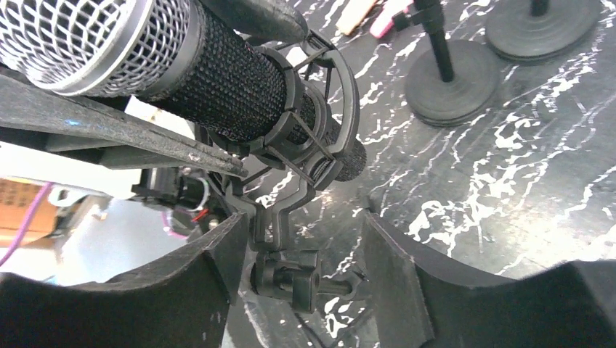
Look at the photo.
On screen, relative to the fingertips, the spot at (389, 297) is lower.
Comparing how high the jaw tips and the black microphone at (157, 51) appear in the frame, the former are lower.
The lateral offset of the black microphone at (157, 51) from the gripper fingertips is 1.4 inches to the left.
